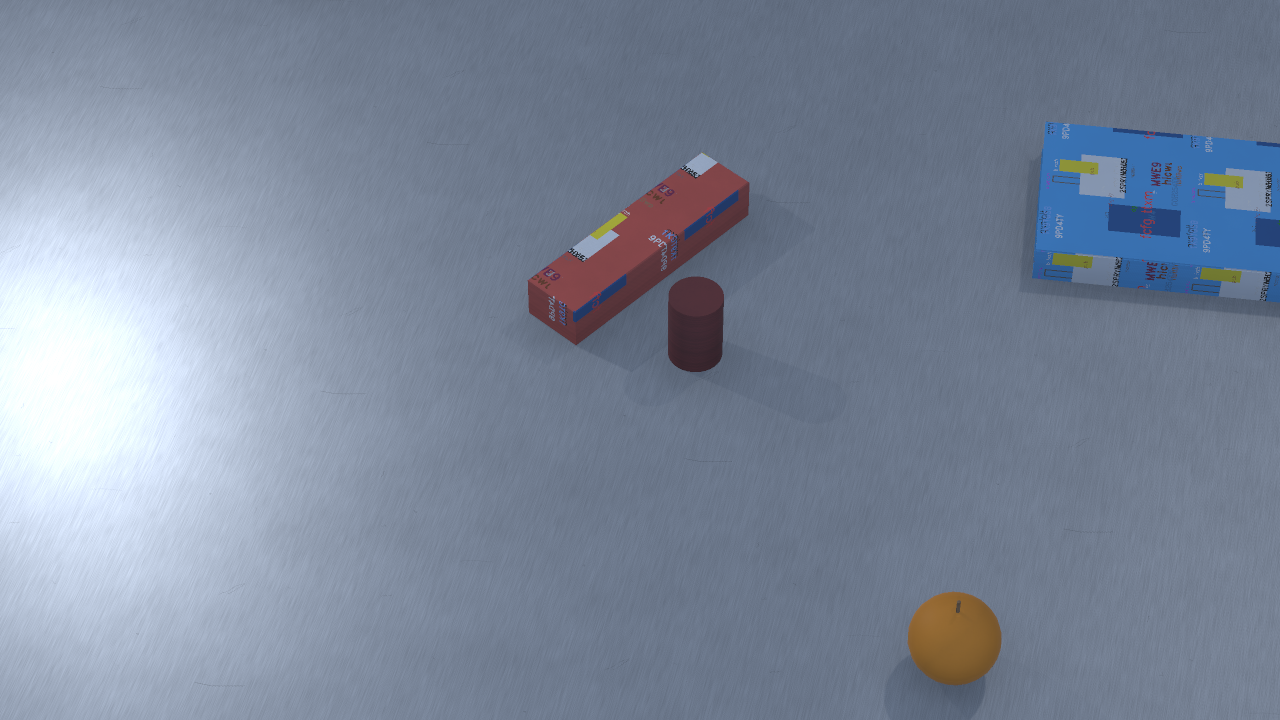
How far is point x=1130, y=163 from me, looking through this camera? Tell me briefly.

About 2.33 m from the camera.

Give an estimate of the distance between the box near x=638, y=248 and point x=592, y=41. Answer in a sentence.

It's about 0.27 m.

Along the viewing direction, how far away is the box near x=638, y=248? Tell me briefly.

Looks like 2.26 m.

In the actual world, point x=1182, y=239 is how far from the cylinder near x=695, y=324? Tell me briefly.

~0.37 m

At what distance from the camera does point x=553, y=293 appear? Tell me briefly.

Close to 2.22 m.

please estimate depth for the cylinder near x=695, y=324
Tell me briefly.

Approximately 2.18 m.

